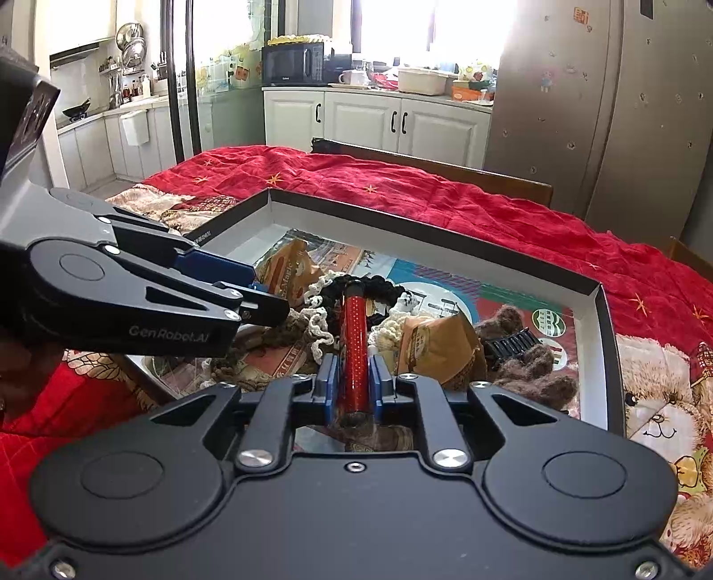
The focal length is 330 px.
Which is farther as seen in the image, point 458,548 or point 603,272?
point 603,272

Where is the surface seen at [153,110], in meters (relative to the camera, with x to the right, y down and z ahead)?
(-1.588, -1.341, 2.011)

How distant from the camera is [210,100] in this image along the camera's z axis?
5.413 feet

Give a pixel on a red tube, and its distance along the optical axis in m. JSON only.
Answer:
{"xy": [354, 339], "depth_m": 0.144}

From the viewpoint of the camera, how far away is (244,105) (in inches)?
72.87

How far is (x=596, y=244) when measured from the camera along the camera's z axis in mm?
336

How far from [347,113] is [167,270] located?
174.2 centimetres

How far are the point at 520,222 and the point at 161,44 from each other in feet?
12.55

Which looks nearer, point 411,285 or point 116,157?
point 411,285

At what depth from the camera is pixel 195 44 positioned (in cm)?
128.1

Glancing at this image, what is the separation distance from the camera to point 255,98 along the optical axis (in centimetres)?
188.0

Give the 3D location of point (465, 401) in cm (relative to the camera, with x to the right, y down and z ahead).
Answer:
(3.0, 3.3, 8.3)

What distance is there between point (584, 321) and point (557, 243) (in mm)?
151

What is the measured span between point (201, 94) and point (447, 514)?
2.10 metres

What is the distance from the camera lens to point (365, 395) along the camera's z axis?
0.452ft

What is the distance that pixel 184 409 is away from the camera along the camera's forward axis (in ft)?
0.24

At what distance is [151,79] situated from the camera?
2534 millimetres

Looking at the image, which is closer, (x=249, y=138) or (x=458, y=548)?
(x=458, y=548)
